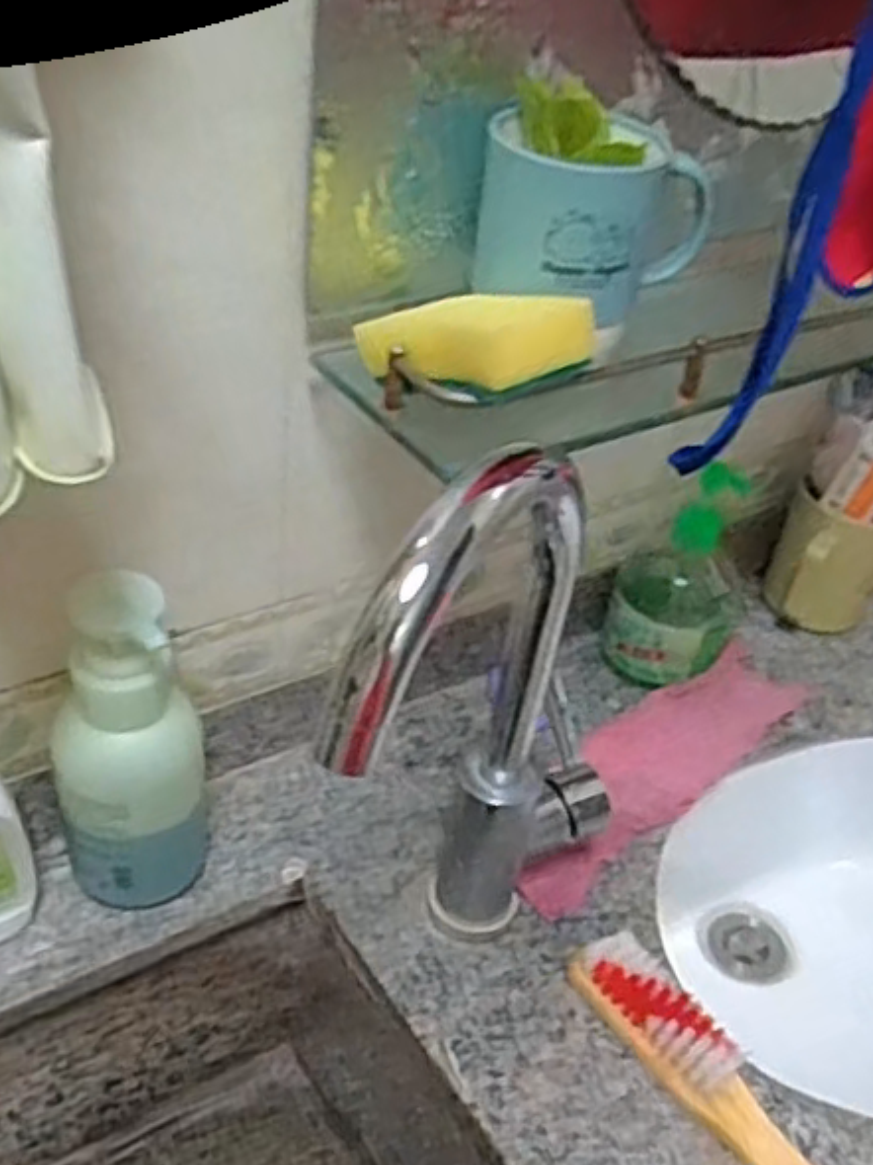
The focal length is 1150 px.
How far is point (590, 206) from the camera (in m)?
0.500
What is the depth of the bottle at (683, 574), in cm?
79.8
